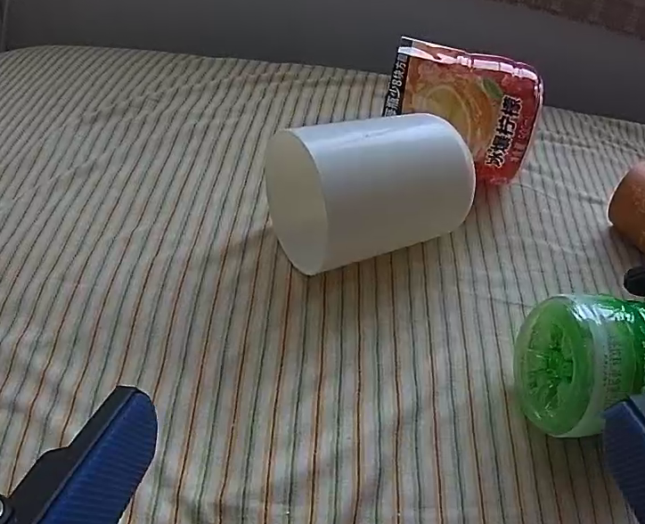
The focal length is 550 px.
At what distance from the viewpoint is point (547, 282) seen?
0.308 m

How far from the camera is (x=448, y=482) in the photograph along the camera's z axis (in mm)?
218

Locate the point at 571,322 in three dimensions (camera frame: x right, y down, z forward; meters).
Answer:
(0.101, 0.025, 0.208)

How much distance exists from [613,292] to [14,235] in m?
0.361

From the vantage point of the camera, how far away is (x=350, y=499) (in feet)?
0.682

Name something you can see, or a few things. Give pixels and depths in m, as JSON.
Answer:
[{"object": "orange drink cup", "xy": [475, 105], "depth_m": 0.312}, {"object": "green cup", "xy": [620, 362], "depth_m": 0.198}, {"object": "white cup", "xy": [372, 191], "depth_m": 0.253}]

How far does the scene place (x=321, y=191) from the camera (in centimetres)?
24.1

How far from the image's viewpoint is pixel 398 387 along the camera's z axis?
0.249 m

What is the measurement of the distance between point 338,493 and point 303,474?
0.016 m

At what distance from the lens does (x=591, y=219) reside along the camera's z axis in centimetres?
35.8

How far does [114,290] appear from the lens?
26.6 centimetres

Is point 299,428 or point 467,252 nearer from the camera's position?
point 299,428

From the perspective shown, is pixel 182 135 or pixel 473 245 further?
pixel 182 135

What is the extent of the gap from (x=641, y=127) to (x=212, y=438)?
47.8 centimetres

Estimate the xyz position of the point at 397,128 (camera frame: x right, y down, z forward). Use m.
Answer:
(0.037, -0.067, 0.269)

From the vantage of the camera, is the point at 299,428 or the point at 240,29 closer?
the point at 299,428

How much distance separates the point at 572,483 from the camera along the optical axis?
221 millimetres

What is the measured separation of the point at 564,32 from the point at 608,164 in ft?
0.624
